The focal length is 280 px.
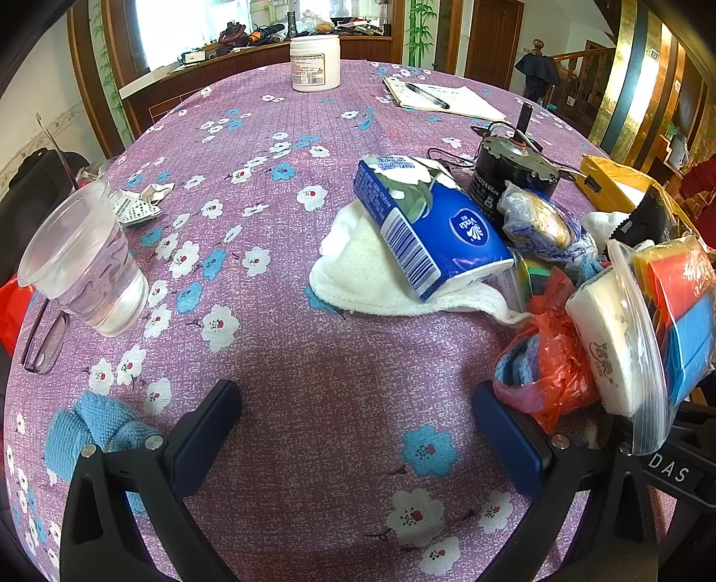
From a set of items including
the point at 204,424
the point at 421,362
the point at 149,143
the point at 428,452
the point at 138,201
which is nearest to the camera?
the point at 204,424

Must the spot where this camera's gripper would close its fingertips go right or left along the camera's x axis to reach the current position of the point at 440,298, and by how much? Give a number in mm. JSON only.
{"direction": "right", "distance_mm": 36}

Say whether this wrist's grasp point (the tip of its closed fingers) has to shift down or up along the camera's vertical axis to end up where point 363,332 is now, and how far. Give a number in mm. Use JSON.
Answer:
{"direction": "up", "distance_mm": 20}

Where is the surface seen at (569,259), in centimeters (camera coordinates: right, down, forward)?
(10.9, -2.1, 10.9)

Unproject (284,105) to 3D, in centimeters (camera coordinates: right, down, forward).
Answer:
(-10.8, -29.2, 32.3)

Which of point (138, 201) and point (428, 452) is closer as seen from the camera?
point (428, 452)

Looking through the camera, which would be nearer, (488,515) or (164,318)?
(488,515)

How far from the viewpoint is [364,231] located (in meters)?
0.13

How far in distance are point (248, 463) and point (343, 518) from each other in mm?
45

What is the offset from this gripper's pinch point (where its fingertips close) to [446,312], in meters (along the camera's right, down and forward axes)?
(0.044, -0.029, 0.000)

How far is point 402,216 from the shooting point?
0.352ft

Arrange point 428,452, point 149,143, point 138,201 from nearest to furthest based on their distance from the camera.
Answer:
point 428,452 < point 138,201 < point 149,143

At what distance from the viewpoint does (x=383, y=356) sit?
0.396ft

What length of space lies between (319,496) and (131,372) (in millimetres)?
119

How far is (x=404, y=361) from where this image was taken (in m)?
0.12

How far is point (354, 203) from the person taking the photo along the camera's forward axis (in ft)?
0.50

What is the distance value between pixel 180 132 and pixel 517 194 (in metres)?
0.44

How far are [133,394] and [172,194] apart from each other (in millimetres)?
182

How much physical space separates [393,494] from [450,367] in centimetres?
6.1

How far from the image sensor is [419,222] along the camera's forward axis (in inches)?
4.13

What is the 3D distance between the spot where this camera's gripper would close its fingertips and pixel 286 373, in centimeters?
3.4

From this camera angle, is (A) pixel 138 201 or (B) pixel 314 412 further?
(A) pixel 138 201

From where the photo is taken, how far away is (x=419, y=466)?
94mm

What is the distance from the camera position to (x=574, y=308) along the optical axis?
7.7 cm

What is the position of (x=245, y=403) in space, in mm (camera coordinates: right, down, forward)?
(-49, 45, 108)

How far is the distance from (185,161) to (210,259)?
0.18m

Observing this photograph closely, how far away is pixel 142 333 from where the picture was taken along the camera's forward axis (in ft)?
0.41
